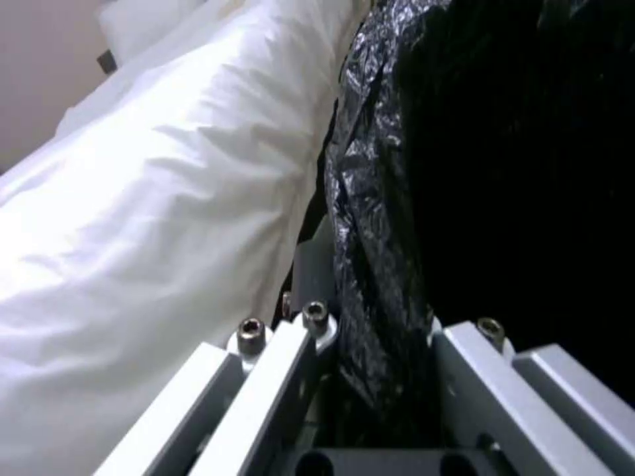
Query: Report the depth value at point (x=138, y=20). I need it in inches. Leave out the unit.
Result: 70.5
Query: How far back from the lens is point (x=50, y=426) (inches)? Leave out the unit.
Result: 8.5
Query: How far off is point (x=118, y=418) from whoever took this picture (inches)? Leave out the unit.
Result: 9.7
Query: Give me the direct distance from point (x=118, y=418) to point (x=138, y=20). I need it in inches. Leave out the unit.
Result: 79.8
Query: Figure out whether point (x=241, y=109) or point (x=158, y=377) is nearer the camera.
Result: point (x=158, y=377)
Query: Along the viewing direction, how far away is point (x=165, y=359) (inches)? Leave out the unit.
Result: 11.2
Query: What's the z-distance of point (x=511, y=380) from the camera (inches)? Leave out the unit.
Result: 2.8
